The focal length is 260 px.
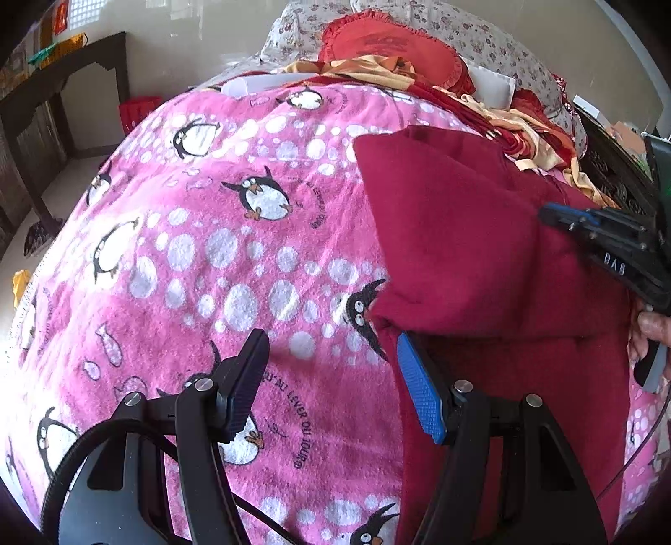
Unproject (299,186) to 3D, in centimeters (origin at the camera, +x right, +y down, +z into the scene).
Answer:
(-2.4, -6.4, 18.1)

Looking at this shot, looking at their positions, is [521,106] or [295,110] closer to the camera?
[295,110]

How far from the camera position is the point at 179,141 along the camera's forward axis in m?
0.20

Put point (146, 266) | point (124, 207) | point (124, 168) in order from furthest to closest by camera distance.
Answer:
point (124, 168) > point (124, 207) > point (146, 266)

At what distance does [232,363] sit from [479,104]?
622mm

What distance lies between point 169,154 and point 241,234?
15.2cm

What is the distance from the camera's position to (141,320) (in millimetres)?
107

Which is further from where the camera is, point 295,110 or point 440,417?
point 295,110

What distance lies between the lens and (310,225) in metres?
0.17

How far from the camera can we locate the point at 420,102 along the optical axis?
0.825 ft

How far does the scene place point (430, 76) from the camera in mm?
456

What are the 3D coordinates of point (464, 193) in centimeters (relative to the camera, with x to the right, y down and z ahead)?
(8.7, -5.3, 14.8)

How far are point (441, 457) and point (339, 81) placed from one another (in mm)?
354

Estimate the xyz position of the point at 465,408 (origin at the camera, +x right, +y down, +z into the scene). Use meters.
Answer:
(0.041, 0.042, 0.064)

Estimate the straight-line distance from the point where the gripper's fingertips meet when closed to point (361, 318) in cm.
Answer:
2.6

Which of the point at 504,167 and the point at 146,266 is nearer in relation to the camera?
the point at 146,266

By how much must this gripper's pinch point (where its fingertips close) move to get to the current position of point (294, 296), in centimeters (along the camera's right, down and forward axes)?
(-2.1, -2.3, 1.2)

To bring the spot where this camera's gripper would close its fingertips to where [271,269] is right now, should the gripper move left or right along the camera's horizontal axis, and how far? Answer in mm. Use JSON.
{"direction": "left", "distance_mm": 34}

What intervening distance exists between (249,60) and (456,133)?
813 mm

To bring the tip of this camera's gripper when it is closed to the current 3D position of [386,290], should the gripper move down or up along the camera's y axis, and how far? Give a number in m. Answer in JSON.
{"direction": "up", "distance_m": 0.025}

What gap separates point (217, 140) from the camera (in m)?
0.20

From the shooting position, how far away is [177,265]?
12.5 cm

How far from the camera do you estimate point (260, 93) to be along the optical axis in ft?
0.73

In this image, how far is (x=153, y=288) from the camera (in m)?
0.12

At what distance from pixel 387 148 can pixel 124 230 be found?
188 millimetres

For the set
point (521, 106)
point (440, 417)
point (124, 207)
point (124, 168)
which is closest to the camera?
point (440, 417)
